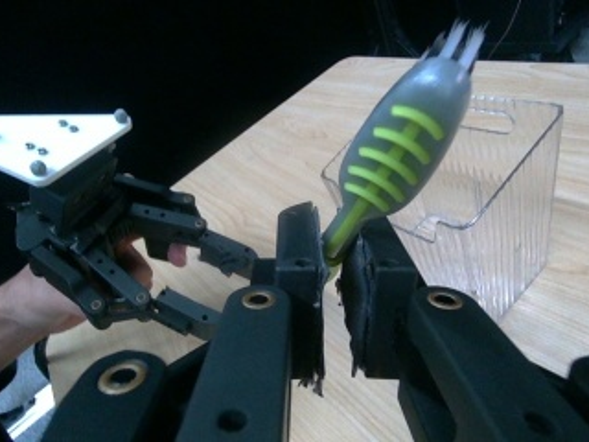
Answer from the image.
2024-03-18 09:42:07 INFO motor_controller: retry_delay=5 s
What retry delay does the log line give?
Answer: The log line gives a retry delay of 5 s.
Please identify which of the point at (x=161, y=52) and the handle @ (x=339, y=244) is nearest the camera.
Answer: the handle @ (x=339, y=244)
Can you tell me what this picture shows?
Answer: A black gripper holds a grey and lime-green object above a light wood-look table with a clear bin on it, while a person's hand is by another black gripper on the left.
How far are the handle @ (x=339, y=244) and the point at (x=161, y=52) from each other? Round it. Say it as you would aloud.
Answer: one hundred fourteen centimetres
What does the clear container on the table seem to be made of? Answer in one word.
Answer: Plastic
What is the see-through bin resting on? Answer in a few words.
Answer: On a wooden-looking table
